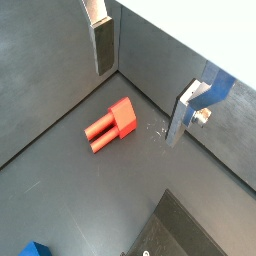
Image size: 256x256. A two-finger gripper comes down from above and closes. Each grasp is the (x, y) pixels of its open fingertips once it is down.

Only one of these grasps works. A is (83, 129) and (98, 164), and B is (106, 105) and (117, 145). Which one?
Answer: B

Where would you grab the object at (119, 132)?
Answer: [[104, 105], [123, 144]]

